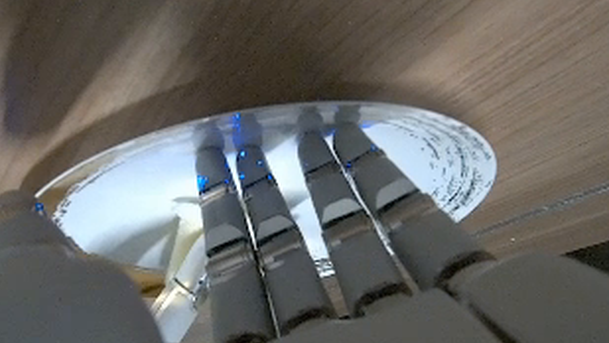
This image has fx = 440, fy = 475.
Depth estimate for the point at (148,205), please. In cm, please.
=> 16.9
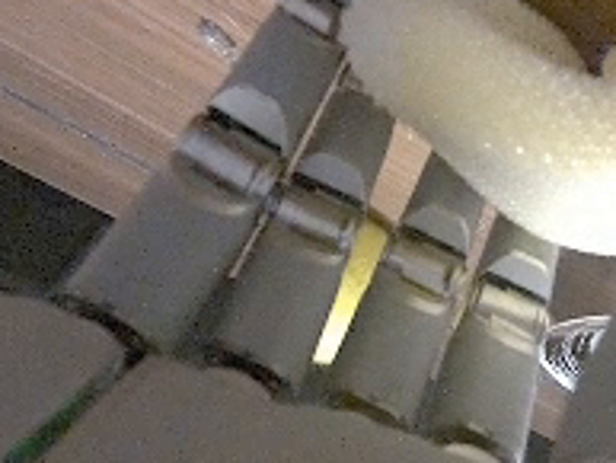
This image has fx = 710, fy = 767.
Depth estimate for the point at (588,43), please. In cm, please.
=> 11.4
